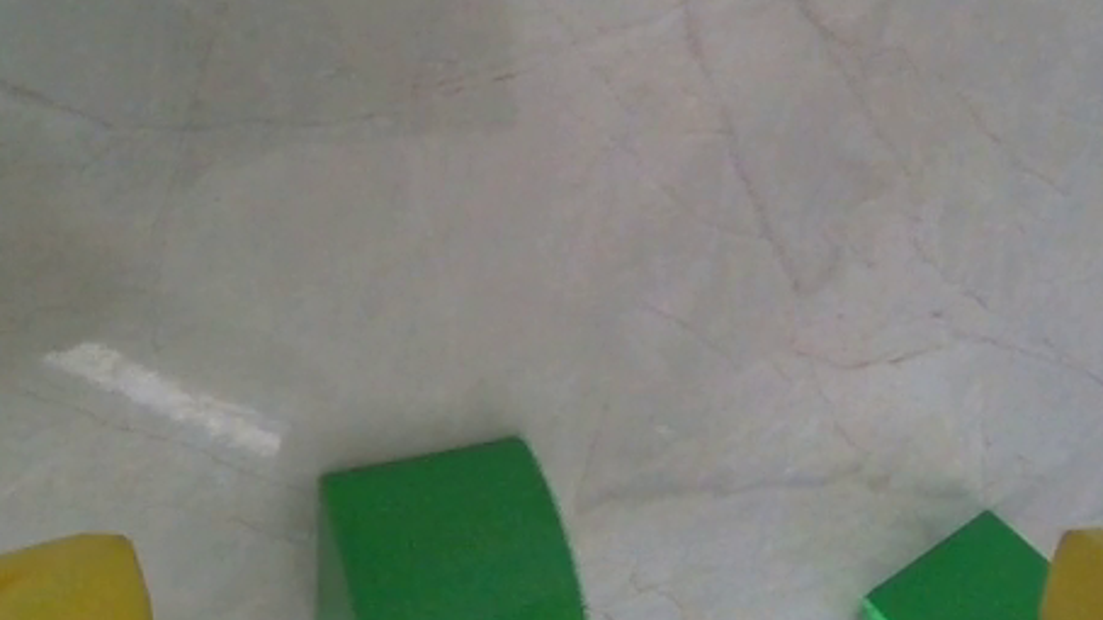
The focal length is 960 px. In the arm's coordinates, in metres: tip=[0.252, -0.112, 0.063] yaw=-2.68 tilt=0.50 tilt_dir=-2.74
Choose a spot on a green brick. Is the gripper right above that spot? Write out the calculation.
Green brick: at (450, 611)
Going straight down, the gripper lands at: (420, 337)
Offset right in the image ≈ -0.007 m (measured parallel to the ground, though from here the point appears right of the landing spot)
Offset up in the image ≈ -0.029 m
Image right, in the arm's axes = (cos(yaw), sin(yaw)) = (cos(-2.68), sin(-2.68)) = (-0.895, -0.445)
Image up, in the arm's axes = (-sin(yaw), cos(yaw)) = (0.445, -0.895)
Move = offset right × image right + offset up × image up = -0.007 × (-0.895, -0.445) + (-0.029) × (0.445, -0.895) = (-0.007, 0.029) m
New position = tip + move = (0.252, -0.112) + (-0.007, 0.029) = (0.245, -0.083) m
Length of the move = √((-0.007)² + 0.029²) = 0.030 m
Lined up (within 0.02 m)? 0.030 ≥ 0.02, so no
